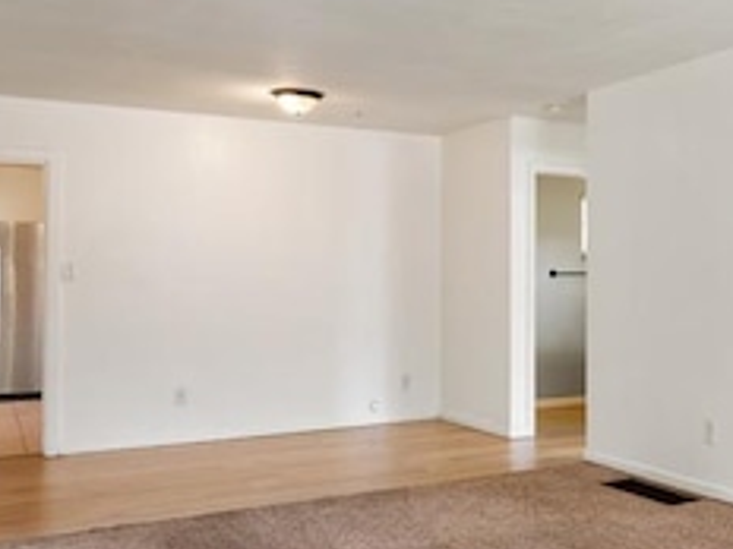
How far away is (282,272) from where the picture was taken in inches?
280

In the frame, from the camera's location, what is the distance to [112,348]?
6654mm

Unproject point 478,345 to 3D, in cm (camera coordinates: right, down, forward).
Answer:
(89, 54, 690)

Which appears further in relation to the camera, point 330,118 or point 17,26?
point 330,118

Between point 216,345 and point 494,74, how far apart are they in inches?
119

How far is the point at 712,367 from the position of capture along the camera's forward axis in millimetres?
4475

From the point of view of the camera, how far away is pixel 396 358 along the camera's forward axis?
741cm

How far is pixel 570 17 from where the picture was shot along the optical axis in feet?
12.9

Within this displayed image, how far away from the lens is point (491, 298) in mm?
6714

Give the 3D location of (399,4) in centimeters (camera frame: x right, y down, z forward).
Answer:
(17, -115, 389)

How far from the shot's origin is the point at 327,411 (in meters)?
7.21

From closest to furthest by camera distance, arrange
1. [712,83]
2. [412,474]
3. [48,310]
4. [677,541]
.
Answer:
[677,541], [712,83], [412,474], [48,310]

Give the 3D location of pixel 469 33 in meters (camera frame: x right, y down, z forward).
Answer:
(0.51, -1.15, 4.27)

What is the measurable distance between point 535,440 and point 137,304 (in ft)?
9.51

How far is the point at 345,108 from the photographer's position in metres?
6.34

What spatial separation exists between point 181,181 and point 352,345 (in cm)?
174

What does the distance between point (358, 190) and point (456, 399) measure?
1.82m

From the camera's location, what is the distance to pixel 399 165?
24.3ft

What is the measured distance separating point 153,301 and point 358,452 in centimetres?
181

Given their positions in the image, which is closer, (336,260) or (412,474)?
(412,474)

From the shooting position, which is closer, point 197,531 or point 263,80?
point 197,531

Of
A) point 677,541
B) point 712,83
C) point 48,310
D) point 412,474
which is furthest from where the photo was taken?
point 48,310

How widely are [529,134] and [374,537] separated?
3452mm
